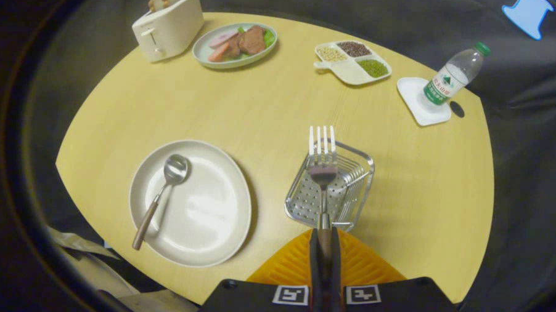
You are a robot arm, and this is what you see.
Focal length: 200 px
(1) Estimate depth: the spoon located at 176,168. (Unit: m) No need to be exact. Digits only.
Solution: 0.30
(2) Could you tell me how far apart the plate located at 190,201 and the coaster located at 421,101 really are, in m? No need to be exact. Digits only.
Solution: 0.49
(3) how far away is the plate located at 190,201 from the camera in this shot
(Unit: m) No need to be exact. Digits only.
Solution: 0.29
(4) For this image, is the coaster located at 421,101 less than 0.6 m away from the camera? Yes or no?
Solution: yes
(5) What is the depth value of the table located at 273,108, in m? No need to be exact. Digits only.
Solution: 0.36
